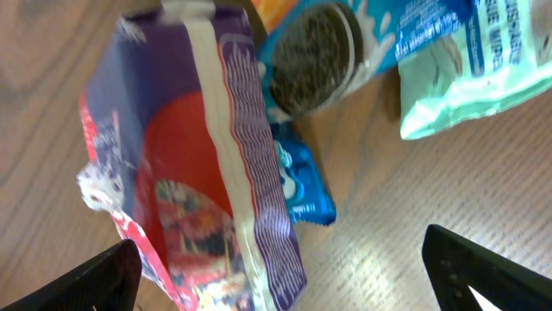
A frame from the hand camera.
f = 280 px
the surface at (150,131) depth: 3.7in.
depth reading for the surface at (304,257): 7.7in.
the surface at (429,161) depth (from camera): 6.4in.
dist the surface at (150,131) to the surface at (476,274): 4.0in.
depth to the surface at (377,111): 6.5in.
the surface at (90,284) observed depth: 2.8in.
measured depth of the surface at (374,82): 6.3in.
straight-line distance the surface at (374,82) to the surface at (429,161): 2.2in.
